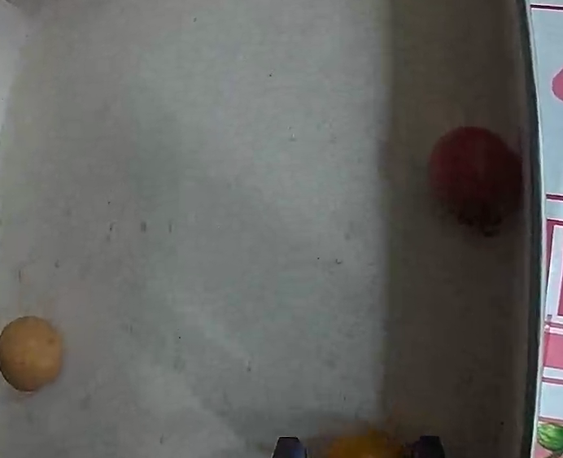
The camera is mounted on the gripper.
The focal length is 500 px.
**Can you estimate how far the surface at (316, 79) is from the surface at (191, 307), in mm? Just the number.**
76

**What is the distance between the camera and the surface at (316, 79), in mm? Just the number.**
145

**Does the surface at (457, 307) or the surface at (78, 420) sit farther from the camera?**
surface at (78, 420)

